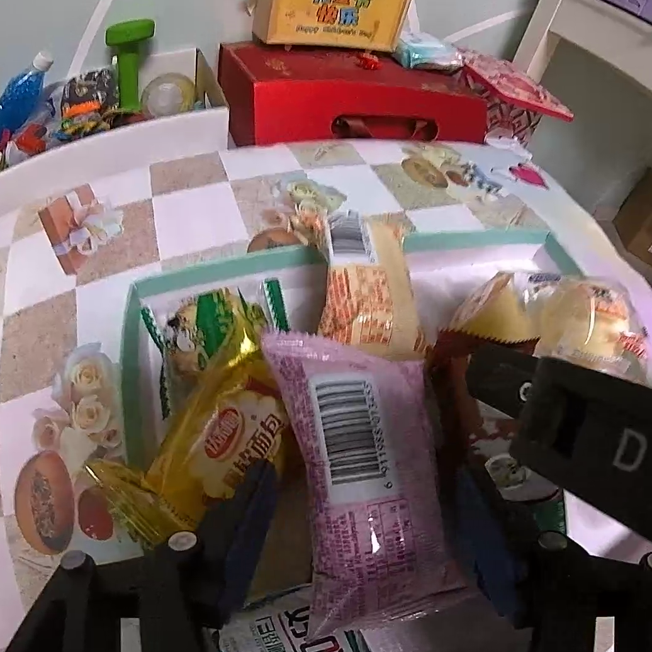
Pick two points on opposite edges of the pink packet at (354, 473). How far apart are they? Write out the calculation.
Real size ≈ 4.0 cm
Endpoints: (308, 481), (434, 460)
Size in pixels = √((434 − 308)² + (481 − 460)²) = 128 px
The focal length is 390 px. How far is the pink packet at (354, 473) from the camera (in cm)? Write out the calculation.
Depth = focal length × real size / size in pixels = 390 × 4.0 / 128 = 12.2 cm
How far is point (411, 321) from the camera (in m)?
0.158
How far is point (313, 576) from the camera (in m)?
0.107
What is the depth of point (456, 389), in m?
0.151
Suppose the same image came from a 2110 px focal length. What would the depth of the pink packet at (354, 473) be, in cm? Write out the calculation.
Depth = focal length × real size / size in pixels = 2110 × 4.0 / 128 = 65.9 cm
